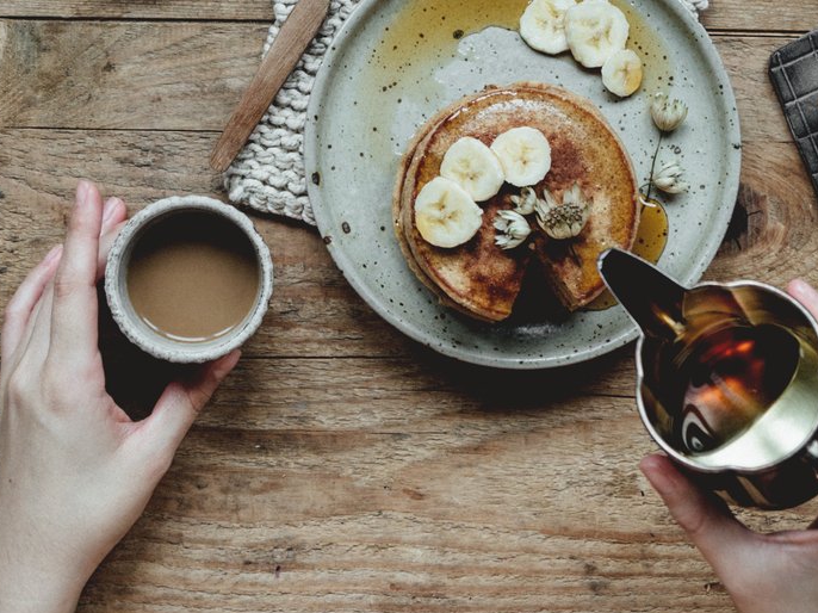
Prompt: Could a parallel gripper set to 2 inches close around the coffee cup?
Response: Nope

Prompt: I need the width of the pancake near (570, 163).
Response: Around 4.7 inches

Prompt: what depth is the silver creamer pitcher near (737, 388) at
Response: Around 21.4 inches

Prompt: Can you estimate how wide the banana slice near (446, 214) actually is?
Response: Around 1.3 inches

